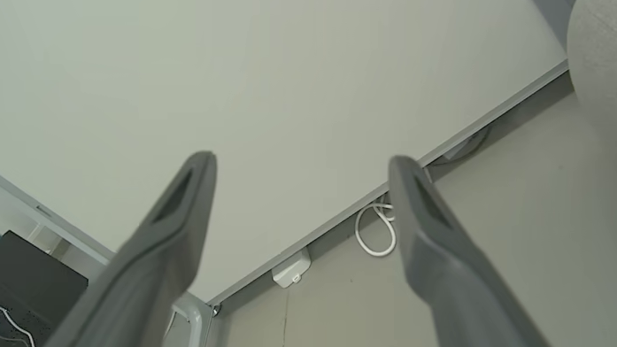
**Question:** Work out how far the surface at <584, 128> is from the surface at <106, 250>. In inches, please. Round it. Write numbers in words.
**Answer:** thirty-eight inches

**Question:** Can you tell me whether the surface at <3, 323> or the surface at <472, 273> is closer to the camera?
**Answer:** the surface at <472, 273>

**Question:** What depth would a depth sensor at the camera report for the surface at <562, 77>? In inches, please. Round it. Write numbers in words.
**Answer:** thirty-two inches

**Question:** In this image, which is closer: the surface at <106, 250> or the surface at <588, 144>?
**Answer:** the surface at <588, 144>

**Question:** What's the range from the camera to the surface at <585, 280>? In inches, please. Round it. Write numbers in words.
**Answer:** twenty-two inches

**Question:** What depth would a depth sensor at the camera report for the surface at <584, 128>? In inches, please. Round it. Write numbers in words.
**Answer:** twenty-eight inches

